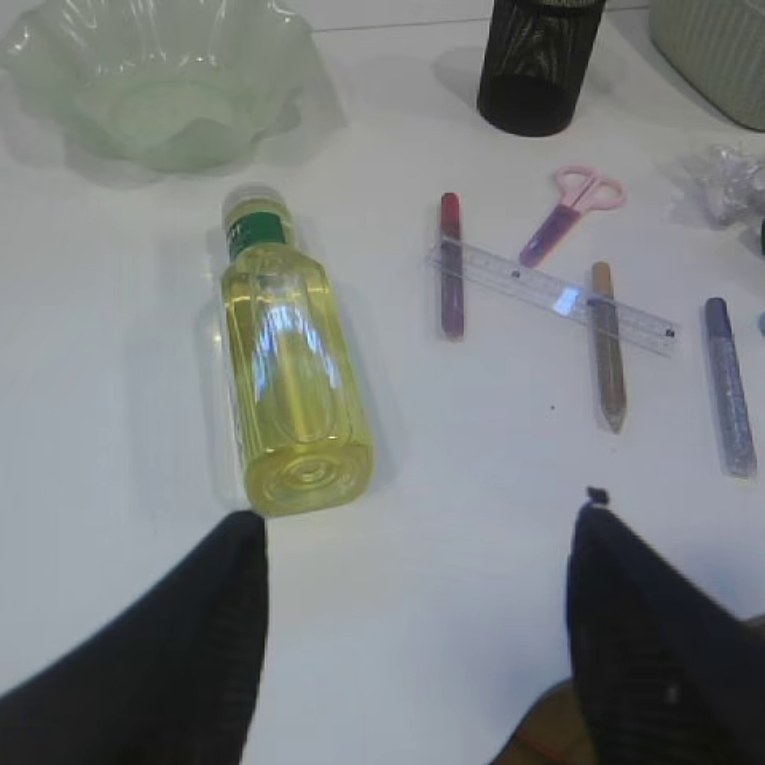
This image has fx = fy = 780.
Work out how far left or right the bottle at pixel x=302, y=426 is from the claw.
A: right: 51 mm
B: left: 51 mm
B
Tool tip moves 90 mm along its heading. Still short of the bottle afterwards?
A: Yes
B: No
A
